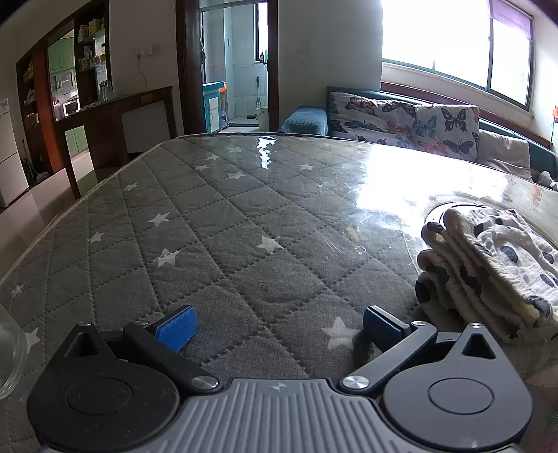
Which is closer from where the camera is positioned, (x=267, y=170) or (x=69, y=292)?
(x=69, y=292)

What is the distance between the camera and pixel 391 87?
1.711 m

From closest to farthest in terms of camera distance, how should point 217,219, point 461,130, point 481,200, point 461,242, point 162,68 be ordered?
point 461,242
point 217,219
point 481,200
point 461,130
point 162,68

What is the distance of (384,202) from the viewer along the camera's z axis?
0.285 m

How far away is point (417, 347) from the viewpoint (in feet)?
0.245

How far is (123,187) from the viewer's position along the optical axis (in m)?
0.333

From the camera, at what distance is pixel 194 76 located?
1872 millimetres

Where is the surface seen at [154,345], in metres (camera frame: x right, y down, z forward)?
(-0.044, 0.035, 0.079)

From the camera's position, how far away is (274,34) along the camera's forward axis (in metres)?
1.476

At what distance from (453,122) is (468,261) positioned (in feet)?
6.185

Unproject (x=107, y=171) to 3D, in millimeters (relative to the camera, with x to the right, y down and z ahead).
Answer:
(-1839, -801, 2254)

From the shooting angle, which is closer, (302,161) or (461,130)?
(302,161)

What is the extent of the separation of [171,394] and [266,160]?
1.232 ft

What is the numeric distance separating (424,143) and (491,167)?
1.871 feet

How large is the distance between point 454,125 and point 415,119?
1.054ft

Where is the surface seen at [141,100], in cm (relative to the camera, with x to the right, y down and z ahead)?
(-106.8, -112.5, 156.3)

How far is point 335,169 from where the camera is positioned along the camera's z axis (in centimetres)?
36.2

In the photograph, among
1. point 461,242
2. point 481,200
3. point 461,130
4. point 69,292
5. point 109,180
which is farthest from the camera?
point 461,130

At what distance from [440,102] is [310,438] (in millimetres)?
2470

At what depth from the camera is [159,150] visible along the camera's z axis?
474mm

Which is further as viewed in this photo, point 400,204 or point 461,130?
point 461,130

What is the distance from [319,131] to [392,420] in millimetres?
1261

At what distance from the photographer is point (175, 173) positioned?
1.188 ft
